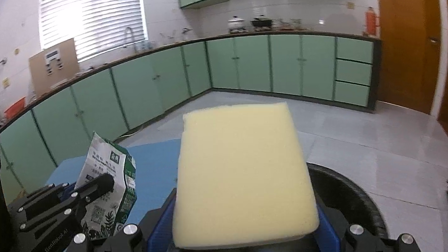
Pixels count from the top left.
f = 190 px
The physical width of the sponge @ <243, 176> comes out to seven centimetres.
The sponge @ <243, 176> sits ten centimetres from the camera.
